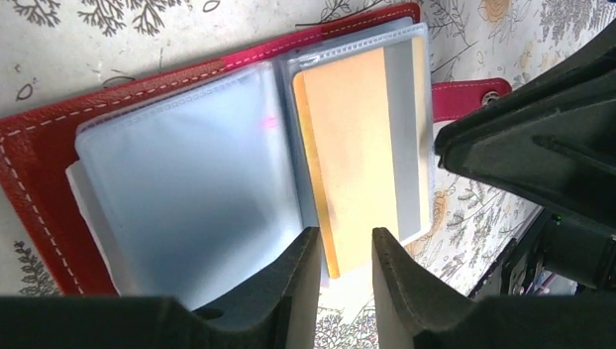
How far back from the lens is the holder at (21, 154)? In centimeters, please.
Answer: The holder at (21, 154) sits about 9.7 centimetres away.
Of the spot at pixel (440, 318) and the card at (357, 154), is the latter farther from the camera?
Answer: Yes.
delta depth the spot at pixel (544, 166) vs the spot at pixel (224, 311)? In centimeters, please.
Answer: It's 8.0 centimetres farther away.
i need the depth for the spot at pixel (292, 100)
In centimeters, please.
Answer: 13.8 centimetres.
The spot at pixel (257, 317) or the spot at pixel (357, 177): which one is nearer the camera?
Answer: The spot at pixel (257, 317) is closest.
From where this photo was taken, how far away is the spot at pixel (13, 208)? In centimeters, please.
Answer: It's about 10.2 centimetres away.
